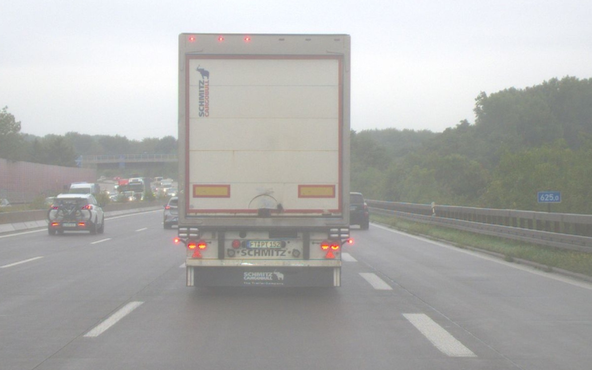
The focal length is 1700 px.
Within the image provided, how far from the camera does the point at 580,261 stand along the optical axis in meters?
35.1

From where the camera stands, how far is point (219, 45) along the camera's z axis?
24672mm

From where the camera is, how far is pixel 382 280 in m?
30.6

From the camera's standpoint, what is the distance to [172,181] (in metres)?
24.6

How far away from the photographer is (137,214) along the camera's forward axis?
24.6 meters

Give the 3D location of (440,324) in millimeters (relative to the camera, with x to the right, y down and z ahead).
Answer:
(1700, 1636, 20064)

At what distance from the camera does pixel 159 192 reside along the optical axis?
24.6 m

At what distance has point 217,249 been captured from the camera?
2471 centimetres

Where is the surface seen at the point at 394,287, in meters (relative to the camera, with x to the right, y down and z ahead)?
(1.62, 1.68, 28.11)

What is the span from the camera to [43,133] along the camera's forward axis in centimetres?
2428

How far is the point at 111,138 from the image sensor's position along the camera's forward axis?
2438 cm
